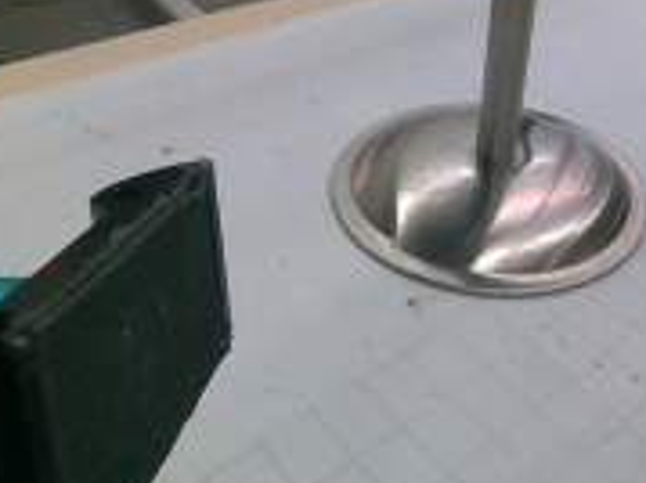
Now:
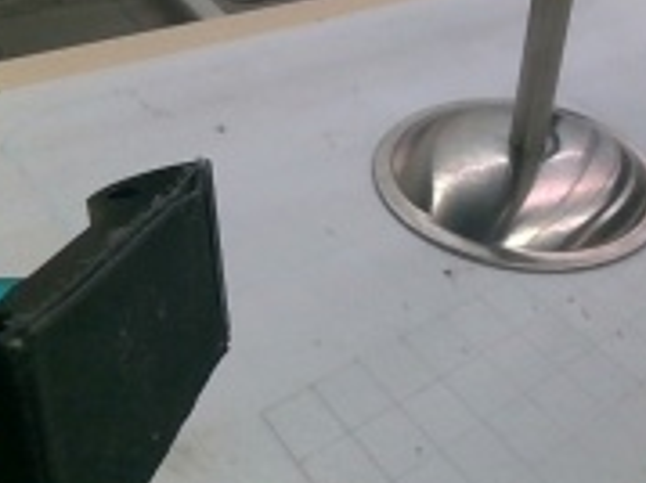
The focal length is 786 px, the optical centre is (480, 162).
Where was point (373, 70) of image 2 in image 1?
[333, 76]
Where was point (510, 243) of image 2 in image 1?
[479, 266]
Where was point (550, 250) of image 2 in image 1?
[522, 272]
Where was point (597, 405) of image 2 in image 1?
[574, 449]
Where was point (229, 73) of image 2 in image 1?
[178, 87]
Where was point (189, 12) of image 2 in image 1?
[159, 7]
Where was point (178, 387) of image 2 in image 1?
on the gripper
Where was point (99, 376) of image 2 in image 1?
on the gripper
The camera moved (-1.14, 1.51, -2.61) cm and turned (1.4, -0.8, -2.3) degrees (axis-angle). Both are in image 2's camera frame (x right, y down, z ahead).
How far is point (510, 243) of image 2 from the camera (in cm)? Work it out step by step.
In image 1: (479, 266)
Lens distortion: small
Corrected for the turn = (479, 266) rotated by (-1.4, 0.8, 2.3) degrees = (485, 286)
Shift in y = 286 - 243 = 43 px
Pixels from centre = 286 - 162 = 124 px
Depth = (focal length · move down - pixels from centre · move ahead) / shift = (786 · 1.51 - 124 · (-2.61)) / 43 = (1186.86 - (-323.64)) / 43 = 1510.5 / 43 = 35.1 cm
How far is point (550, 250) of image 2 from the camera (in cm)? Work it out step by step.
In image 1: (522, 272)
Lens distortion: small
Corrected for the turn = (522, 272) rotated by (-1.4, 0.8, 2.3) degrees = (528, 294)
Shift in y = 294 - 250 = 44 px
Pixels from centre = 294 - 162 = 132 px
Depth = (focal length · move down - pixels from centre · move ahead) / shift = (786 · 1.51 - 132 · (-2.61)) / 44 = (1186.86 - (-344.52)) / 44 = 1531.38 / 44 = 34.8 cm
